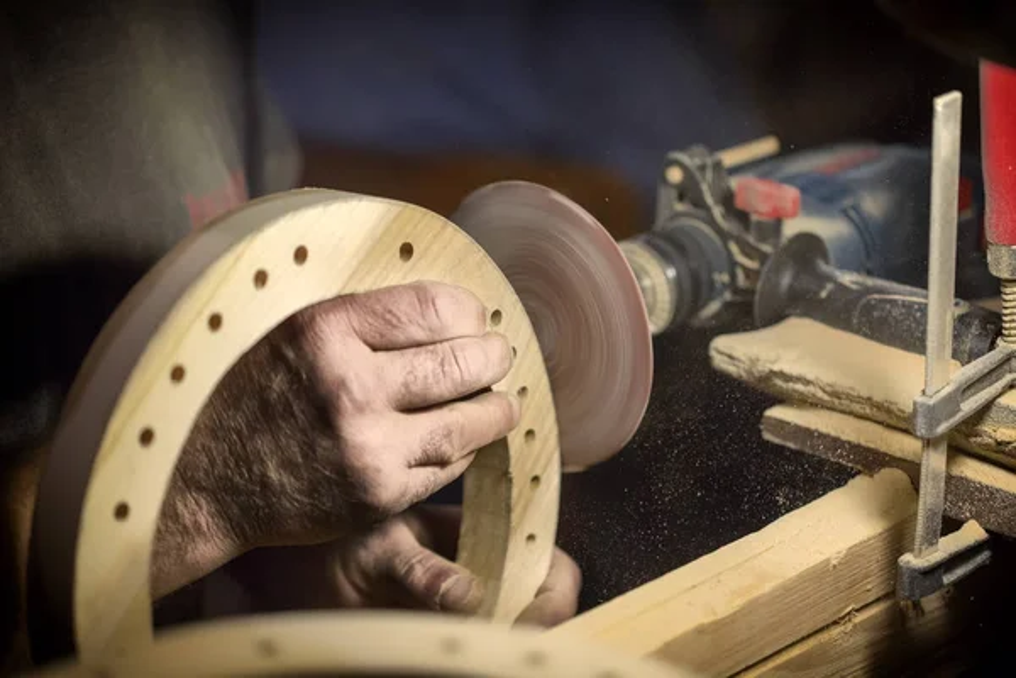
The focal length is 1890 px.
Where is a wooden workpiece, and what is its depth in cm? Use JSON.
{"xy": [212, 338], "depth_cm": 73.6}
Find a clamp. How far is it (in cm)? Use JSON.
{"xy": [938, 336], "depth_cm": 90.8}
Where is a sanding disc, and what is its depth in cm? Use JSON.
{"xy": [571, 311], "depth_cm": 93.2}
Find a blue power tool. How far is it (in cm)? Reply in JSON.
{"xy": [825, 236], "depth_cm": 109.5}
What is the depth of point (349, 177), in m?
0.97
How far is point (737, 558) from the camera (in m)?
0.91
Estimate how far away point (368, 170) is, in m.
0.96
